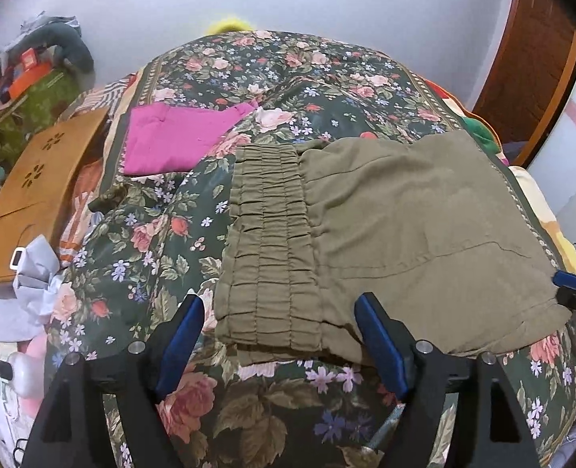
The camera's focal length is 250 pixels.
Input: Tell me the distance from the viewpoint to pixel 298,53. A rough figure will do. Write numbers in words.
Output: Fifty-four centimetres.
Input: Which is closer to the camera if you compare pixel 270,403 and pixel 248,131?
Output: Pixel 270,403.
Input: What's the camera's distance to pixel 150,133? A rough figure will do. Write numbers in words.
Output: Thirty-four centimetres.
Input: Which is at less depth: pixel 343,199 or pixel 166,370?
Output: Pixel 166,370.
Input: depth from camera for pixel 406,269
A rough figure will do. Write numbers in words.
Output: Twelve centimetres.
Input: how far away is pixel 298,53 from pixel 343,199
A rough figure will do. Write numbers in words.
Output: Sixty centimetres.
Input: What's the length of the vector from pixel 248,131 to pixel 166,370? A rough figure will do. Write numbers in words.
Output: Twenty-nine centimetres.
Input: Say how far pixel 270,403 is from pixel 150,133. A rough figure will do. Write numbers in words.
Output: Forty-one centimetres.
